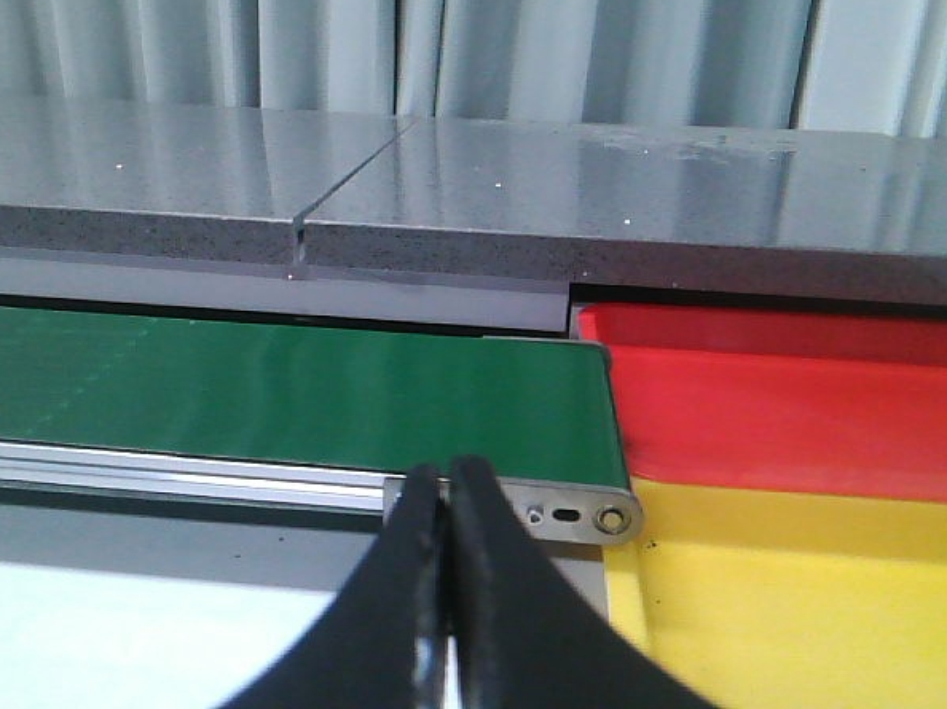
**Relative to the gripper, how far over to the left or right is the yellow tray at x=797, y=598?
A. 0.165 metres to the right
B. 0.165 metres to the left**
A

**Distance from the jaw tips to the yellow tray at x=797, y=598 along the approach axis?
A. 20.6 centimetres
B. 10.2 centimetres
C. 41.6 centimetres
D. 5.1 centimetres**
A

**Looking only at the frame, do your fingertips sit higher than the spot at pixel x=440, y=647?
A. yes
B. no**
A

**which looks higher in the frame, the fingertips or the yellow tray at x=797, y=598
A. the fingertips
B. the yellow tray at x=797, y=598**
A

